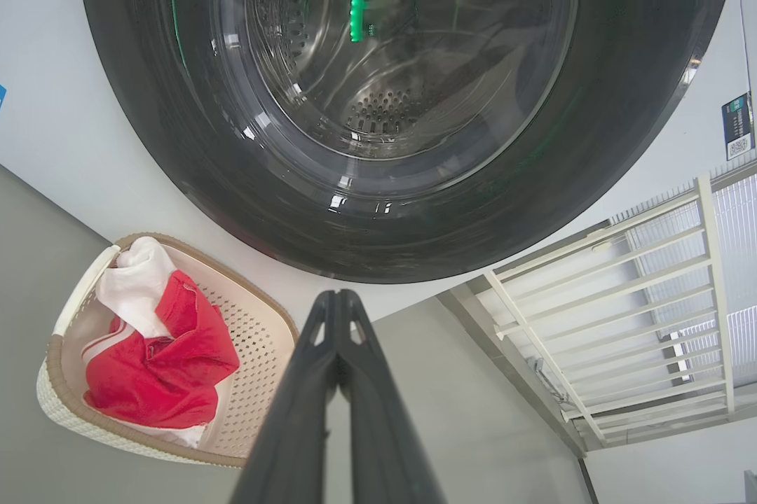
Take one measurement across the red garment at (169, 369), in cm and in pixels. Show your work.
Real size ≈ 13.8 cm
Endpoints: (131, 334), (214, 412)
Size in pixels = √((214 - 131)² + (412 - 334)²) = 114 px
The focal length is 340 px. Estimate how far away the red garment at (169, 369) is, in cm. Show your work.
Distance from the camera = focal length × real size / size in pixels = 340 × 13.8 / 114 = 41.2 cm
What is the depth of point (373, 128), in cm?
39.3
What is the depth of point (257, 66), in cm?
35.7
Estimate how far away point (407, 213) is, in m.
0.39
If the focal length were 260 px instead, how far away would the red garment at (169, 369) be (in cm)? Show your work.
Distance from the camera = focal length × real size / size in pixels = 260 × 13.8 / 114 = 31.5 cm
